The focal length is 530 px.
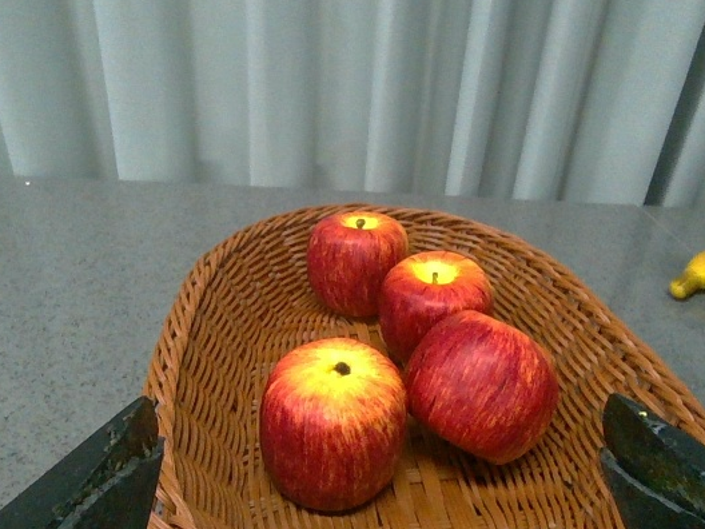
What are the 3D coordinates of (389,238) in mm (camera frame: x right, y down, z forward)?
(24, -17, 351)

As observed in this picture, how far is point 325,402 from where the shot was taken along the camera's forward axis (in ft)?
0.712

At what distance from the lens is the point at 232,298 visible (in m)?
0.339

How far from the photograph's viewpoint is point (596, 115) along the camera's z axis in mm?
660

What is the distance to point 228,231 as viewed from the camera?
53.2 centimetres

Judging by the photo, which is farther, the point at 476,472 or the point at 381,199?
the point at 381,199

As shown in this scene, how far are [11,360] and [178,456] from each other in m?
0.205

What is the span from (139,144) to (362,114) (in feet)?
0.886

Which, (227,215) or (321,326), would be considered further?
(227,215)

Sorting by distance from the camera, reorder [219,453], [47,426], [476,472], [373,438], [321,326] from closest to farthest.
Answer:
[373,438] < [219,453] < [476,472] < [47,426] < [321,326]

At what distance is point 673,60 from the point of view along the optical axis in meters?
0.606

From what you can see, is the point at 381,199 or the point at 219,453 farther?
the point at 381,199

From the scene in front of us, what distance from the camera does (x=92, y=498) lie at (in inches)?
2.75

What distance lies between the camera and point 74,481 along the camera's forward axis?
0.071 meters

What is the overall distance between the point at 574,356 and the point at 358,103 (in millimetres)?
436

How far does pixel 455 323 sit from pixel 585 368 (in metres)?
0.092

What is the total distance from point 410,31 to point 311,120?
0.148 metres

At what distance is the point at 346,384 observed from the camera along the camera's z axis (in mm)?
225

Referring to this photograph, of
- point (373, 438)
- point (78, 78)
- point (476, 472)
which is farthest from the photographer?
point (78, 78)

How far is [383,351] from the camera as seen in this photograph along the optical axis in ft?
1.129

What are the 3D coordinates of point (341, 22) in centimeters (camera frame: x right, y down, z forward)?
(-1.3, -27.4, 61.6)

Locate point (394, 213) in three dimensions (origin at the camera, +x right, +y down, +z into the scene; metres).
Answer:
(0.032, -0.039, 0.416)

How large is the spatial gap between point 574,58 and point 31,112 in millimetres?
625
